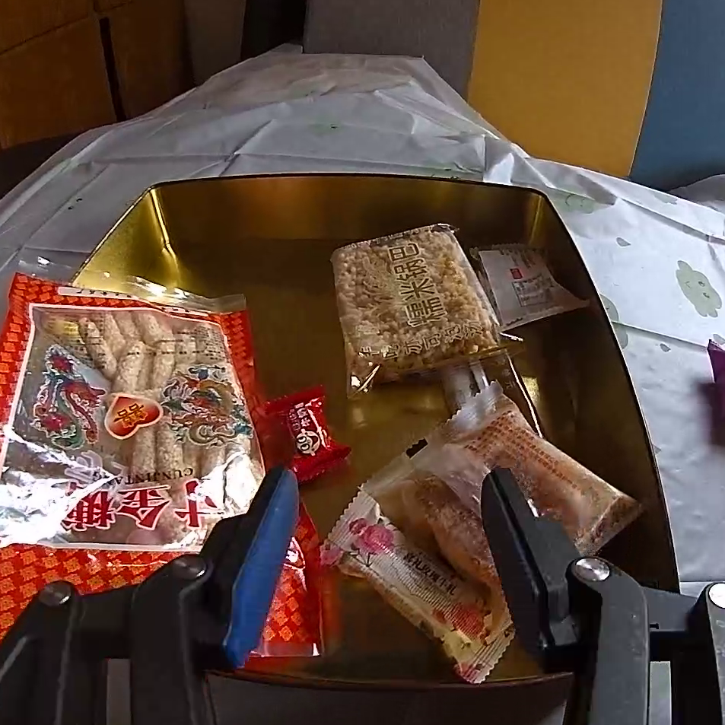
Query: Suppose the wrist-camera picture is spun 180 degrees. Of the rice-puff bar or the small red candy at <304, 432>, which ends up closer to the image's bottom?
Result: the rice-puff bar
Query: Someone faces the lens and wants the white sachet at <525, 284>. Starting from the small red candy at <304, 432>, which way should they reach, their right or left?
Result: left
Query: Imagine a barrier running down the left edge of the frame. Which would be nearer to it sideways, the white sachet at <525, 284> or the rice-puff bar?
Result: the rice-puff bar
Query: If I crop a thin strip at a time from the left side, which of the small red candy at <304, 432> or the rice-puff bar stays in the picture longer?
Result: the rice-puff bar
